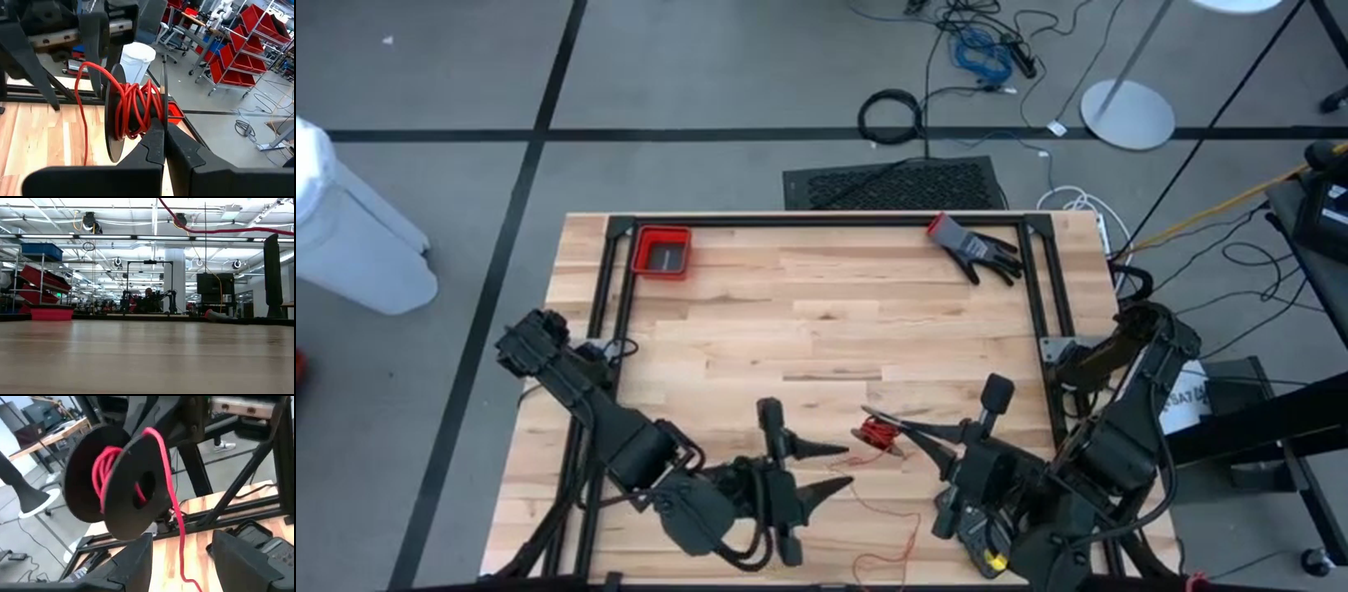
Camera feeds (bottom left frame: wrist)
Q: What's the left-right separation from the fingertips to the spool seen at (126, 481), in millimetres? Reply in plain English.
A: The lateral offset of the spool seen at (126, 481) from the gripper fingertips is 31 millimetres to the left.
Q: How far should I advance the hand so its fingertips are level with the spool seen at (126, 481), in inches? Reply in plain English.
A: The spool seen at (126, 481) lies ahead of the gripper tips, along the gripper axis, by 0.6 inches.
